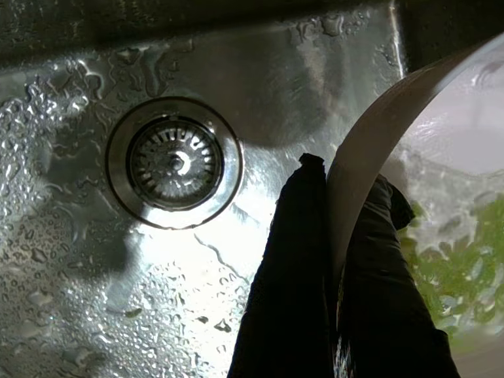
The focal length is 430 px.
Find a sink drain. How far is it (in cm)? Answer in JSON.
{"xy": [173, 160], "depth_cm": 37.3}
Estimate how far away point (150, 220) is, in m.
0.379
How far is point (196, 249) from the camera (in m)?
0.395
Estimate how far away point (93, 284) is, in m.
0.377
